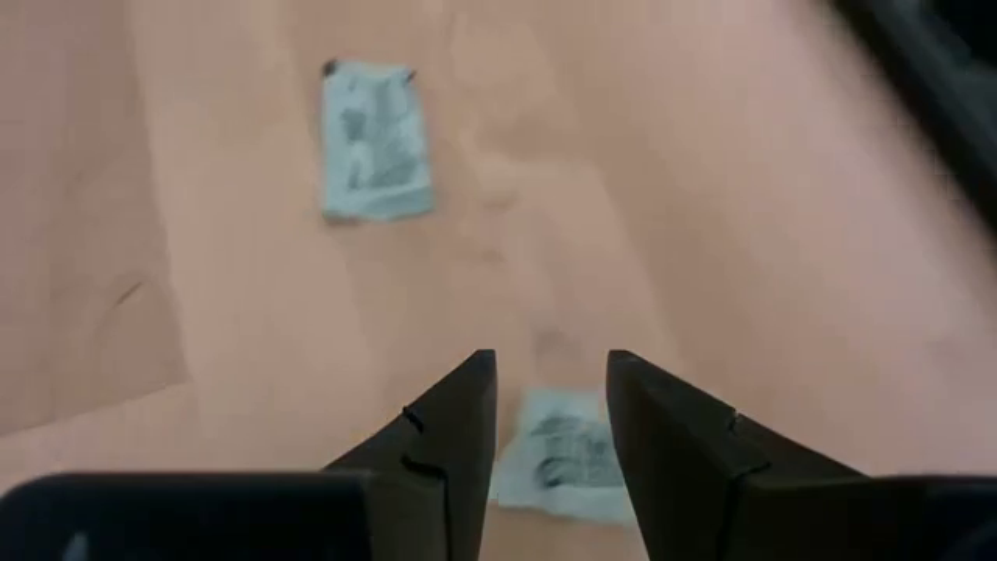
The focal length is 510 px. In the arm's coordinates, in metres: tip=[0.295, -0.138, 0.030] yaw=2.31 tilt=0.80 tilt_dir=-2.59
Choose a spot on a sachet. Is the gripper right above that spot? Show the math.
Sachet: pixel (556, 451)
Where the gripper would land: (510, 409)
Error right in the picture ~ 0.013 m
Error up in the picture ~ -0.011 m
Picture right, in the arm's axes = (cos(yaw), sin(yaw)) = (cos(2.31), sin(2.31)) = (-0.674, 0.739)
Picture up, in the arm's axes = (-sin(yaw), cos(yaw)) = (-0.739, -0.674)
Move = error right * picture right + error up * picture up = 0.013 * (-0.674, 0.739) + (-0.011) * (-0.739, -0.674) = (-0.001, 0.017) m
Goal = tip + move = (0.295, -0.138) + (-0.001, 0.017) = (0.294, -0.121) m
Length of the move = sqrt((-0.001)**2 + 0.017**2) = 0.017 m
Lined up (within 0.02 m)? 0.017 < 0.02, so yes
